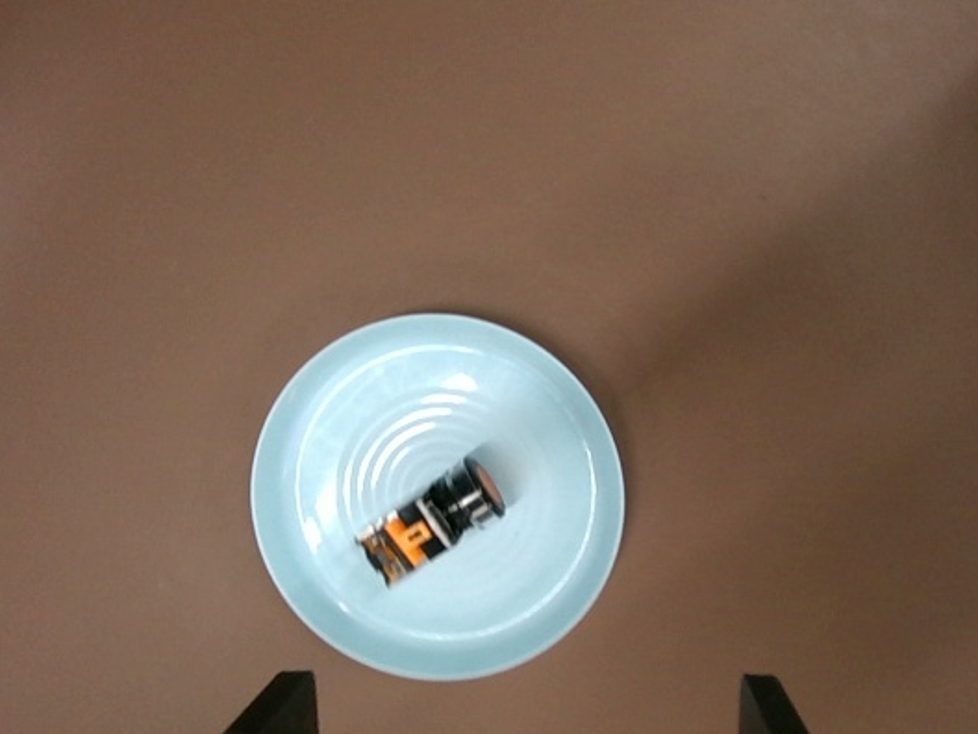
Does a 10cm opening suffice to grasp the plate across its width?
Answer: No.
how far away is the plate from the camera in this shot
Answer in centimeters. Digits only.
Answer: 36.0
